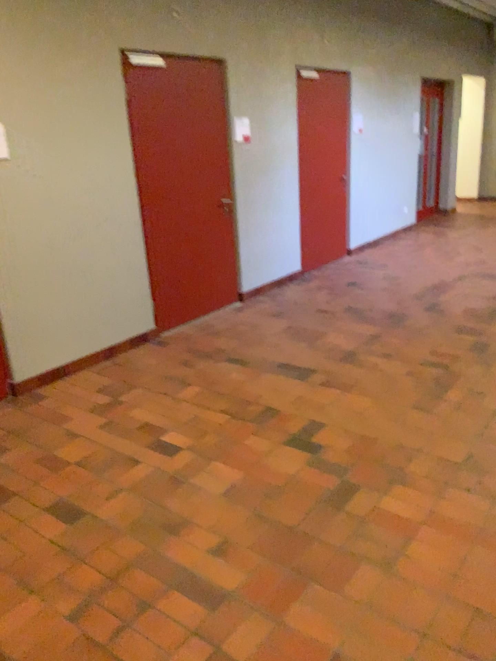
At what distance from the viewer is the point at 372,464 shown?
2652 millimetres

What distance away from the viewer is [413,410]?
3148 mm

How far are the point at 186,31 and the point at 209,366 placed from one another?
2654mm

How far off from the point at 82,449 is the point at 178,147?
268 cm

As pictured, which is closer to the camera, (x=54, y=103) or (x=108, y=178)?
(x=54, y=103)

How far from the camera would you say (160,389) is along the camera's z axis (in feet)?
12.0

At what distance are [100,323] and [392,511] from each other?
2.63 meters

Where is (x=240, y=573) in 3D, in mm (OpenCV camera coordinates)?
(-25, 931, 2045)

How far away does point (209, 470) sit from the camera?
8.89ft

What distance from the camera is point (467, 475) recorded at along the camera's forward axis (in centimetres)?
256

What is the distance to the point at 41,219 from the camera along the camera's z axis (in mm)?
3598

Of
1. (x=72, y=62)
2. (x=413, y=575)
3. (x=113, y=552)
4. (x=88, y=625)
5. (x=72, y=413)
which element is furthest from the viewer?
(x=72, y=62)

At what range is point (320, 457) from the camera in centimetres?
275

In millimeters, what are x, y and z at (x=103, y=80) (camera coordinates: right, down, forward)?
(-1000, -1695, 3828)

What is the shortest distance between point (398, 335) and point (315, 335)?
0.63m

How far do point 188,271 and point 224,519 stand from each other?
2.84m

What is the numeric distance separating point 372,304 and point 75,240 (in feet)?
8.37

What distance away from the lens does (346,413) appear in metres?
3.16

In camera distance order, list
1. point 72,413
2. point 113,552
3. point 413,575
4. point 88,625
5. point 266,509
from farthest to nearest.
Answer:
point 72,413, point 266,509, point 113,552, point 413,575, point 88,625

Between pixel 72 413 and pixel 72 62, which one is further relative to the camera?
pixel 72 62

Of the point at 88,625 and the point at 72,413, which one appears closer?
the point at 88,625

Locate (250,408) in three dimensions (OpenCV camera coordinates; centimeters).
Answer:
(2, 51, 331)

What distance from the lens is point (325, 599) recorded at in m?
1.90
